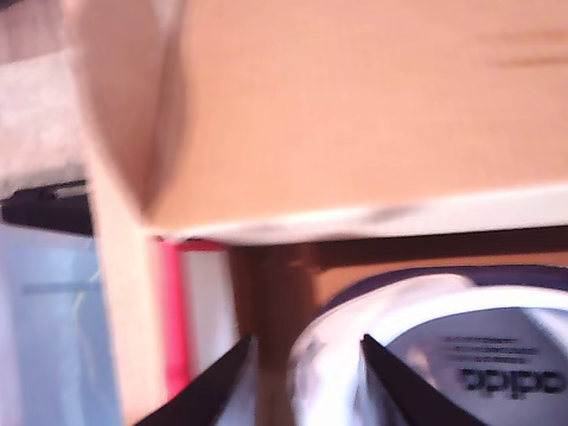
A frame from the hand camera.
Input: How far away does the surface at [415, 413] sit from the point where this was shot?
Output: 9.0 centimetres.
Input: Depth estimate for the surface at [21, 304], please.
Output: 45.8 centimetres.
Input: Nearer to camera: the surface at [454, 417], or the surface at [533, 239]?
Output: The surface at [454, 417].
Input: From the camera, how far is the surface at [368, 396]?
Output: 11.4 centimetres.
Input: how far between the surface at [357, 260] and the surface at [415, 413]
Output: 15.3 centimetres.
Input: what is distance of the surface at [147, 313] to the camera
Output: 25.8 centimetres.
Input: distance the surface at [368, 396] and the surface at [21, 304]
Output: 41.9 centimetres.
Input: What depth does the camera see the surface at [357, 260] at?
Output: 24.2 centimetres.
